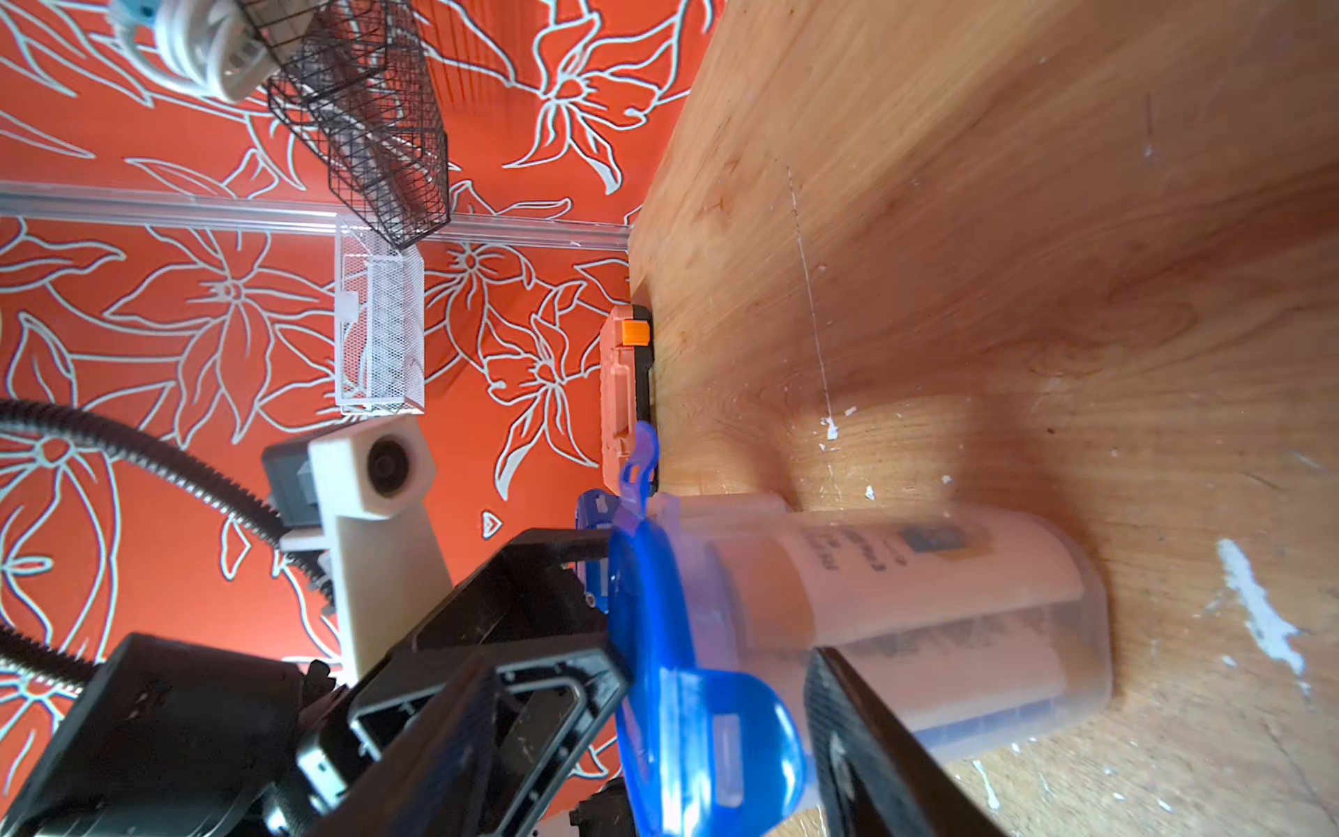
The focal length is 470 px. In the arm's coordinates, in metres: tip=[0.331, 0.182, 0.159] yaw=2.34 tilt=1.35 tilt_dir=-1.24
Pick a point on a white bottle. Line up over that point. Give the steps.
White bottle: pixel (906, 580)
Spot straight below the gripper: (1179, 605)
Offset right in the picture ≈ -0.021 m
Offset up in the picture ≈ 0.004 m
Picture right, in the arm's axes = (cos(yaw), sin(yaw)) = (cos(2.34), sin(2.34)) = (-0.696, 0.718)
Picture up, in the arm's axes = (-sin(yaw), cos(yaw)) = (-0.718, -0.696)
Move = offset right × picture right + offset up × picture up = -0.021 × (-0.696, 0.718) + 0.004 × (-0.718, -0.696) = (0.012, -0.018) m
Goal = tip + move = (0.331, 0.182) + (0.012, -0.018) = (0.343, 0.164) m
Distance to move = √(0.012² + (-0.018)²) = 0.022 m
Lined up before the move (within 0.02 m)? 0.022 ≥ 0.02, so no
